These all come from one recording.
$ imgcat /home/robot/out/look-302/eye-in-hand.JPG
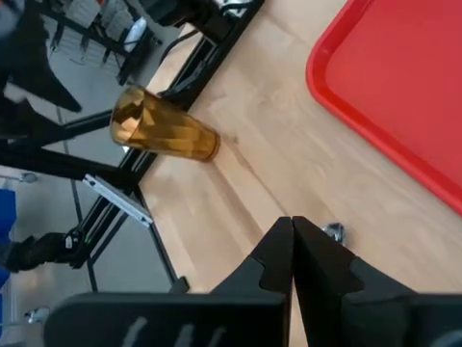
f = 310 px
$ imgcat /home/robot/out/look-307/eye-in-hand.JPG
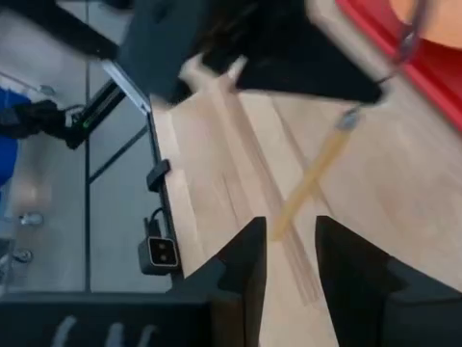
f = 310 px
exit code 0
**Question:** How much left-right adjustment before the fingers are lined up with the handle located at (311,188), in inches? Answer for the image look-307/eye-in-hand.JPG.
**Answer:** right: 2.0 inches

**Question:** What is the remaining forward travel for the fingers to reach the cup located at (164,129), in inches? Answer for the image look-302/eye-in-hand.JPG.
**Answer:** approx. 13.8 inches

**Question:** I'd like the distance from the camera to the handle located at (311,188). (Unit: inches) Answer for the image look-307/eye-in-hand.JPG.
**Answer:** approx. 14.3 inches

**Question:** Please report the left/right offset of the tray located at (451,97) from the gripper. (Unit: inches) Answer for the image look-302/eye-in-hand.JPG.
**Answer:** right: 7.5 inches

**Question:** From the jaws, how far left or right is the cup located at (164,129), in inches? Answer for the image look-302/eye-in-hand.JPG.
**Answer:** left: 5.9 inches

